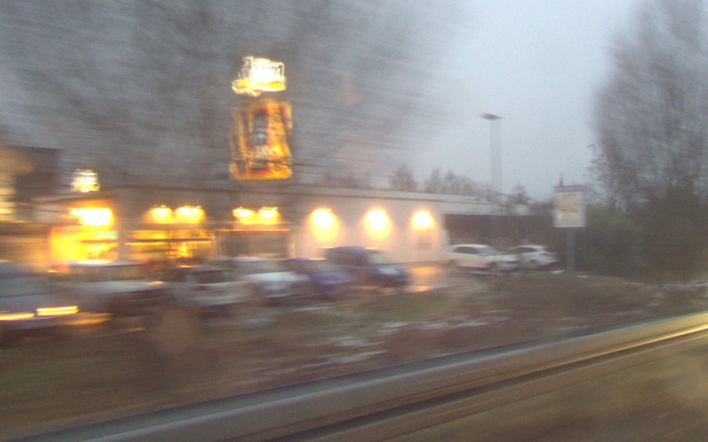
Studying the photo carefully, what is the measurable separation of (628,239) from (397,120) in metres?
36.7

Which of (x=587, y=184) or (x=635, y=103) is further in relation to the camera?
(x=587, y=184)

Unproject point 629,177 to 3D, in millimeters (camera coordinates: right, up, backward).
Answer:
(5888, 887, -12974)

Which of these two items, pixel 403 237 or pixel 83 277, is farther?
pixel 403 237

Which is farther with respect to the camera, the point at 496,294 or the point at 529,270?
the point at 529,270

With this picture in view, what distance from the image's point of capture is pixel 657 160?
11829mm

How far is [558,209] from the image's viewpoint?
36.9 m

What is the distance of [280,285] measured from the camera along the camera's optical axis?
2118cm

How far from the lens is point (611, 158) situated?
13386 millimetres

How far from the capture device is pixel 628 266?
1599 inches

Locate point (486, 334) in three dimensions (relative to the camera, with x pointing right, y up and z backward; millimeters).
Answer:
(3533, -2899, -16287)

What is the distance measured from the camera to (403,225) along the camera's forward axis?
145 ft

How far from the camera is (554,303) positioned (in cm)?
2240

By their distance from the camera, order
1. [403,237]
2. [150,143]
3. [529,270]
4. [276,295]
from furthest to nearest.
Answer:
[403,237] > [529,270] > [276,295] > [150,143]

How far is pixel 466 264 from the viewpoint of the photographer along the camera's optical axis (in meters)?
34.7

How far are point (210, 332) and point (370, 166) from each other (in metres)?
12.5

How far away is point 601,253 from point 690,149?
30.4m

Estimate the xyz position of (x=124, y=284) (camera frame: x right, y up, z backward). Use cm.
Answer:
(-217, -58, -596)

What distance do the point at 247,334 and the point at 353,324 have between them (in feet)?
13.6

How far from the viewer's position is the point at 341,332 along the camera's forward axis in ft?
58.9

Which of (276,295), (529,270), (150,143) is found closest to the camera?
(150,143)

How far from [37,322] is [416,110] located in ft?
38.4

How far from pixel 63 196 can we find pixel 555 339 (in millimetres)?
14707
